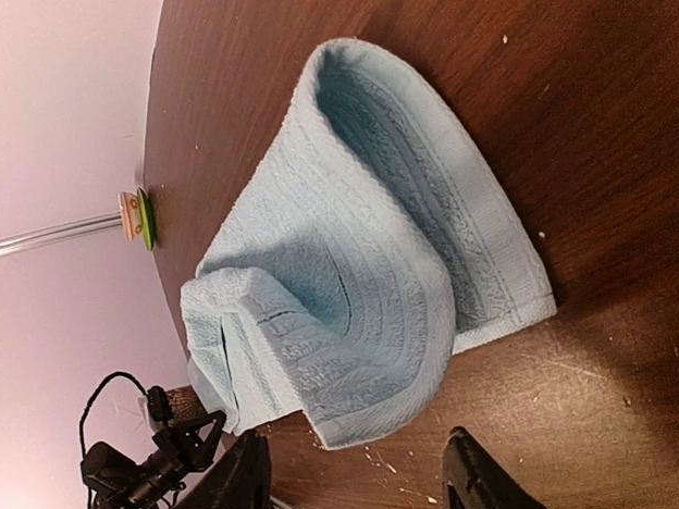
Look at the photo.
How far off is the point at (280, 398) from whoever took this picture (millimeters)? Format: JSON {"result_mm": 307}
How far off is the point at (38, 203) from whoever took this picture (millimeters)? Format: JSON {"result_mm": 684}
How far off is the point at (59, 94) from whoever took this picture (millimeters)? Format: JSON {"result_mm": 476}
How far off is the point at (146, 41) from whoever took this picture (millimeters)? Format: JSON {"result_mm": 483}
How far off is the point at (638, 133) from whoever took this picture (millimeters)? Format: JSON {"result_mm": 68}
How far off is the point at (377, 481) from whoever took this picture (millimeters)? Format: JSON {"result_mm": 212}
